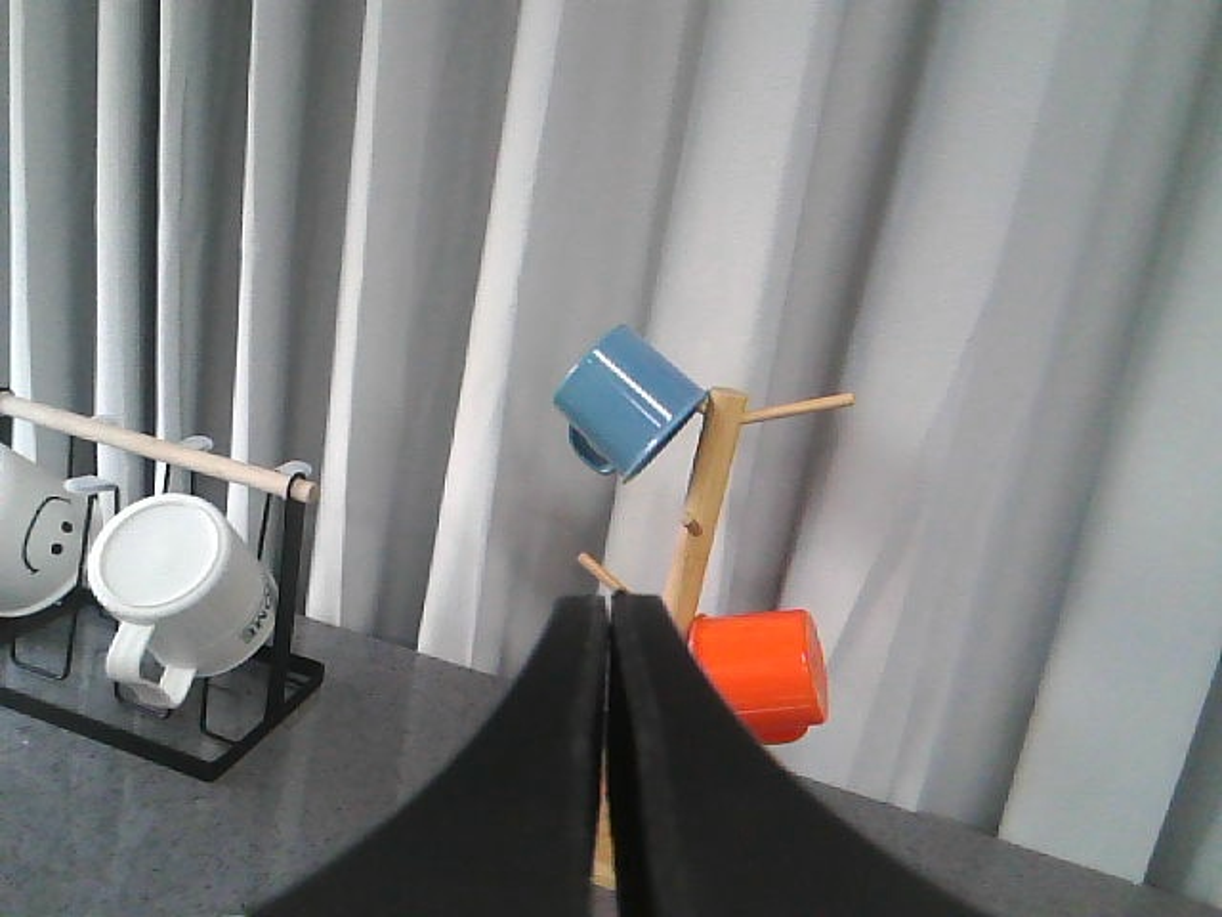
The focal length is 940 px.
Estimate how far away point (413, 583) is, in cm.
78.2
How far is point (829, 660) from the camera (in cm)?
66.3
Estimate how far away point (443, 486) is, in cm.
75.3
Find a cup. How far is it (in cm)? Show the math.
Location: (625, 400)
Endpoints: (572, 366), (665, 443)
Size in pixels = √((665 - 572)² + (443 - 366)²) = 121 px
Actual size ≈ 7.1 cm
Distance from the camera = focal length × actual size / size in pixels = 940 × 7.1 / 121 = 55.2 cm
